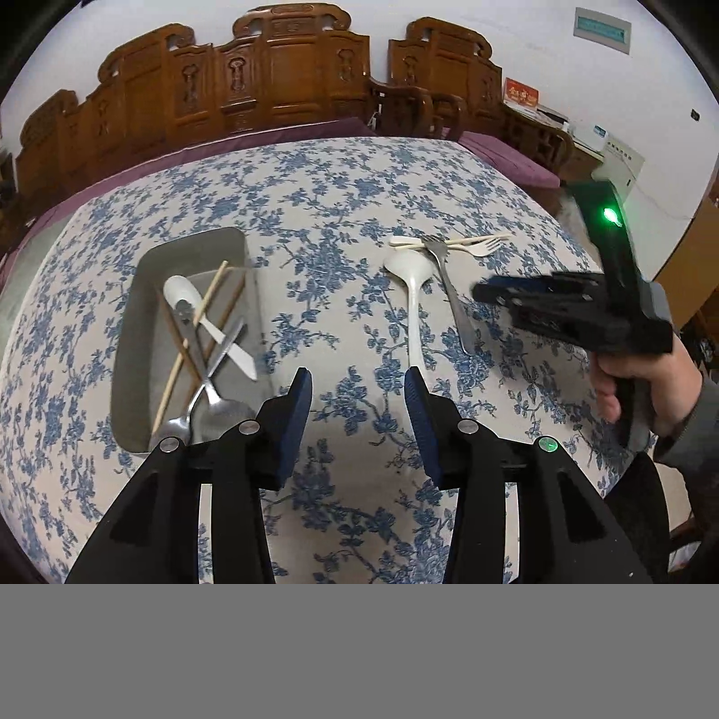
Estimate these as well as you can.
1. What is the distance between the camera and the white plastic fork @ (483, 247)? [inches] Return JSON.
{"answer_in": 13.2}
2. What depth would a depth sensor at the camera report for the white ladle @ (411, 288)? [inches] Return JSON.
{"answer_in": 10.7}
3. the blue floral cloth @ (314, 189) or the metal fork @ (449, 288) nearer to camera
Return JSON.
{"answer": "metal fork"}
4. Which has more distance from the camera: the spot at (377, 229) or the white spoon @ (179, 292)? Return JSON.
{"answer": "spot at (377, 229)"}
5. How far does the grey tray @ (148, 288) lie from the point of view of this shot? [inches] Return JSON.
{"answer_in": 8.9}
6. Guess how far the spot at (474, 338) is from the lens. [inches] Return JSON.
{"answer_in": 9.9}
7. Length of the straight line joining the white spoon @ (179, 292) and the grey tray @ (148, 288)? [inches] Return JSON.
{"answer_in": 1.6}
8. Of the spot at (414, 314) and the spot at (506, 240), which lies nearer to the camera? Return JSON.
{"answer": "spot at (414, 314)"}
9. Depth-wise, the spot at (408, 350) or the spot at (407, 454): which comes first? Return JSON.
{"answer": "spot at (407, 454)"}
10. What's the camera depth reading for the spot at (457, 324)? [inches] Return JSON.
{"answer_in": 10.2}
